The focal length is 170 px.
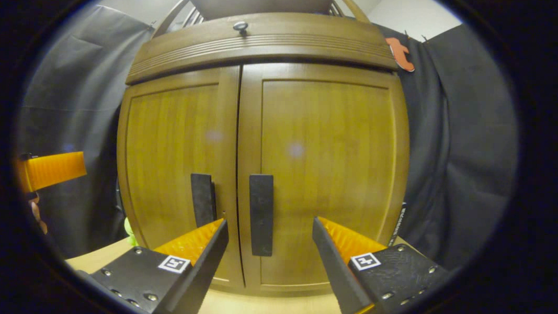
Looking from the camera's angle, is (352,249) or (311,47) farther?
(311,47)

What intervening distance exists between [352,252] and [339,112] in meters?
0.209

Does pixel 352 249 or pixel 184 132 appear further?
pixel 184 132

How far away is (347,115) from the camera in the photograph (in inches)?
9.07

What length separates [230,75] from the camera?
23.2 cm

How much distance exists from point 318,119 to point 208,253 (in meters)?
0.223

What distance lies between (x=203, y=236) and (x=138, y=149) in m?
0.262

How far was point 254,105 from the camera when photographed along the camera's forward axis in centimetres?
23.3

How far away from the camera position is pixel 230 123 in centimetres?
23.6

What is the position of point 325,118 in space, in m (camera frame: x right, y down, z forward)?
(0.069, -0.064, 0.232)

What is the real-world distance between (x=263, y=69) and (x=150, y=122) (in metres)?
0.230

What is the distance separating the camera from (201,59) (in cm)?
22.3

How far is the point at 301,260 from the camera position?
24.9cm

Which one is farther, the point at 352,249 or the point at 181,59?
the point at 181,59

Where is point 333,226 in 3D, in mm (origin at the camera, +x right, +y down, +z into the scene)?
(49, 70, 133)

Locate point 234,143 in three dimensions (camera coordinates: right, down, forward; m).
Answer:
(-0.066, -0.022, 0.237)

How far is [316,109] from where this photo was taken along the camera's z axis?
0.232 metres

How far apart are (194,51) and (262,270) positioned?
490 millimetres

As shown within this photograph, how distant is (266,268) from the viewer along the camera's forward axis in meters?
0.253

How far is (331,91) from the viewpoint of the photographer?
9.02 inches

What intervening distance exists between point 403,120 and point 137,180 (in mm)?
514
